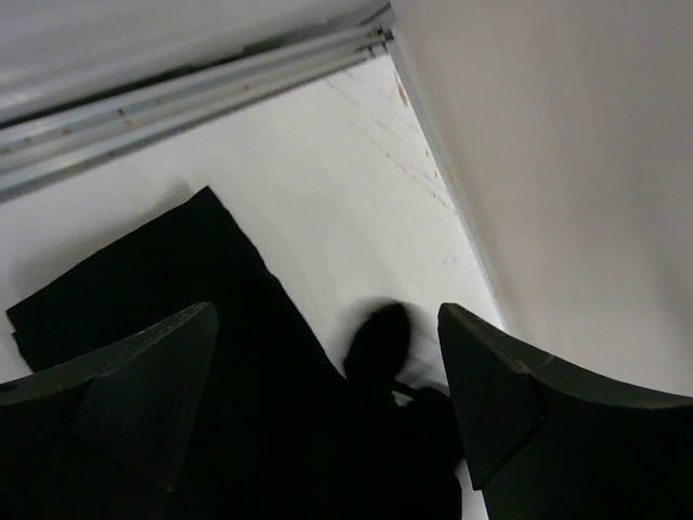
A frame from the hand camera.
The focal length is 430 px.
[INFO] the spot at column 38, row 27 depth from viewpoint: 0.281 m
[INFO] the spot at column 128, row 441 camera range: 0.089 m
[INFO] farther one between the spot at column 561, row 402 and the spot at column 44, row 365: the spot at column 44, row 365
